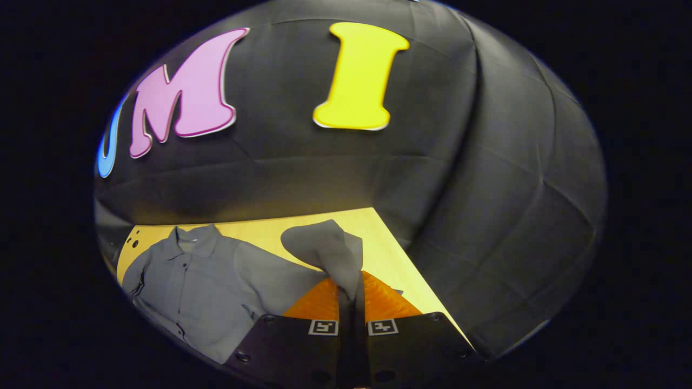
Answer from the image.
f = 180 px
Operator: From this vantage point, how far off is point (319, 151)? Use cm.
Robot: 28.0cm.
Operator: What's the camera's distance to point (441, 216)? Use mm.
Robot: 508mm.
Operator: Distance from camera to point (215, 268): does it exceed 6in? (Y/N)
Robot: Y.
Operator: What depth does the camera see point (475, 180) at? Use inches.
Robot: 15.9in.
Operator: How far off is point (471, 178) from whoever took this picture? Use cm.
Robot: 41.1cm.
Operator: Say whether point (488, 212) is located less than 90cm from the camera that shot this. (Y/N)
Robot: Y.
